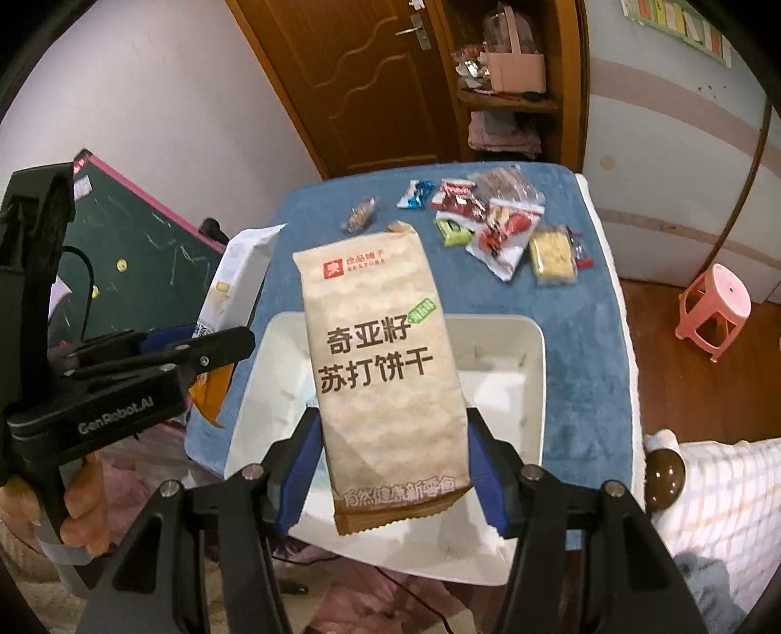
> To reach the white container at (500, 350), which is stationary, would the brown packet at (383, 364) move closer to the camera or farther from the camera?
farther
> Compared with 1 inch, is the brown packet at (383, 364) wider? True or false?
True
